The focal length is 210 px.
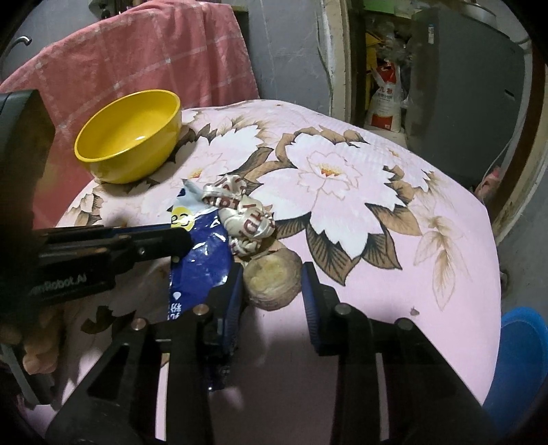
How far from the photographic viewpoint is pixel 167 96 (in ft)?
0.677

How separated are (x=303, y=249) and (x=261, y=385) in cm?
8.6

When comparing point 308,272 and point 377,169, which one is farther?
point 377,169

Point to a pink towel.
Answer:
(137, 58)

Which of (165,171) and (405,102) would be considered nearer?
(165,171)

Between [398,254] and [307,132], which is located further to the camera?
[307,132]

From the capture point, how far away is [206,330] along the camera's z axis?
6.8cm

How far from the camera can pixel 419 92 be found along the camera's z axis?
0.710 meters

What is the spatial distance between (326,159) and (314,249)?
72mm

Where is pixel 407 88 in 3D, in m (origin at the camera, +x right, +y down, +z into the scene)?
(0.885, -0.829, 0.946)

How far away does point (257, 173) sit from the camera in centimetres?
16.7

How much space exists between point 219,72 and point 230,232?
0.397 m

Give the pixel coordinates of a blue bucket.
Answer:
(521, 359)

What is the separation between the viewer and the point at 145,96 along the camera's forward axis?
0.211 m

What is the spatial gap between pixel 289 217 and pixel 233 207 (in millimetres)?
38

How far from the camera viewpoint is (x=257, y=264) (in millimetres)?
115

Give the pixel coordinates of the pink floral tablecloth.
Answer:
(343, 205)

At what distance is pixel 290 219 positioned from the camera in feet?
0.464

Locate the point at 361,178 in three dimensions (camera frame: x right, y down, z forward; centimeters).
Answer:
(6.7, -2.8, 14.1)

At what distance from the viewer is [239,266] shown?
0.113 meters
